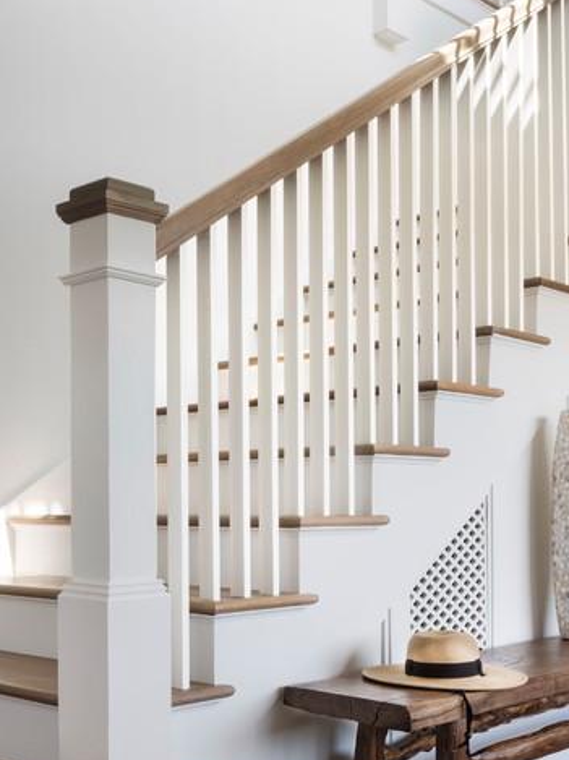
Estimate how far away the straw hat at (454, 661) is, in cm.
251.8
